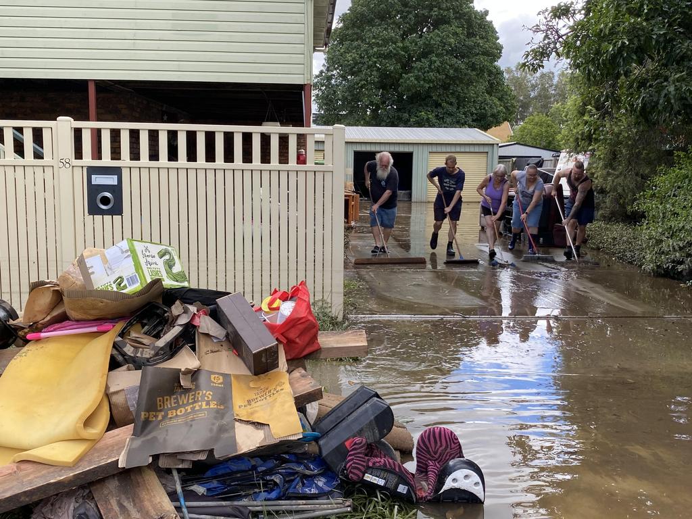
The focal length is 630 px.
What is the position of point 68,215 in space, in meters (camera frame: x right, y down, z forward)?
(-2.50, -0.39, 5.69)

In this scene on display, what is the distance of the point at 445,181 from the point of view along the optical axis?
418 inches

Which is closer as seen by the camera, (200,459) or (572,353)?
(200,459)

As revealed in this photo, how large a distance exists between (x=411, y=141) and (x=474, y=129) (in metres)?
4.79

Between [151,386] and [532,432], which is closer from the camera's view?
[151,386]

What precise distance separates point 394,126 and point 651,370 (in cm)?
3245

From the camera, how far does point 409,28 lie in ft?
119

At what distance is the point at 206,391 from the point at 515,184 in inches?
405

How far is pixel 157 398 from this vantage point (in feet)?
9.73

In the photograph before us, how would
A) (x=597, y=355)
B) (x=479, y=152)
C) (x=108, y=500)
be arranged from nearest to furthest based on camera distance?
(x=108, y=500)
(x=597, y=355)
(x=479, y=152)

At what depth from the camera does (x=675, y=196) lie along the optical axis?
9.48m

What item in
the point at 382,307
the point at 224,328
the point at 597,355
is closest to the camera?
the point at 224,328

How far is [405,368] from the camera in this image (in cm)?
511

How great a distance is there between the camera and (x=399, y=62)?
117 ft

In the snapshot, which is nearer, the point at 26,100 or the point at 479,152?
the point at 26,100

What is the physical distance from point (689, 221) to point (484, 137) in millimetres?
19577

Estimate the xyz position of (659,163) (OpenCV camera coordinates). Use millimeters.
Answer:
(5741, -1761, 11547)

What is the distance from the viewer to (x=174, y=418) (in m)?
2.94

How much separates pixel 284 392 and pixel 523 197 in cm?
943

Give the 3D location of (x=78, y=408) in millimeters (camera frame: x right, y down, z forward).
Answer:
(-1243, 691, 2928)

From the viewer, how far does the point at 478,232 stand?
50.0 ft

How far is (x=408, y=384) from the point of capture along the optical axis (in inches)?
187

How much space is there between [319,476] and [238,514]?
1.49ft
